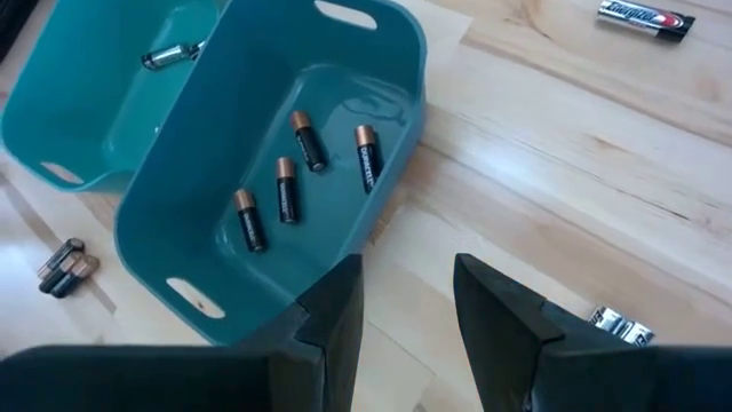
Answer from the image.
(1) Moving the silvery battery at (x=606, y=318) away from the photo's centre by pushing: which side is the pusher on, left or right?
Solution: left
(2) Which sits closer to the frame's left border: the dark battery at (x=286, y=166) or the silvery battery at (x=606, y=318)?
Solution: the dark battery
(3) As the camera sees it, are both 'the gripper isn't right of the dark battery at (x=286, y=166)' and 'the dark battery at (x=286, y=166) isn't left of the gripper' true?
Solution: no
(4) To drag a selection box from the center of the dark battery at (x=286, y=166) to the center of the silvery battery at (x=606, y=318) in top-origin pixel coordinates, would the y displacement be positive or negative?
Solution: positive
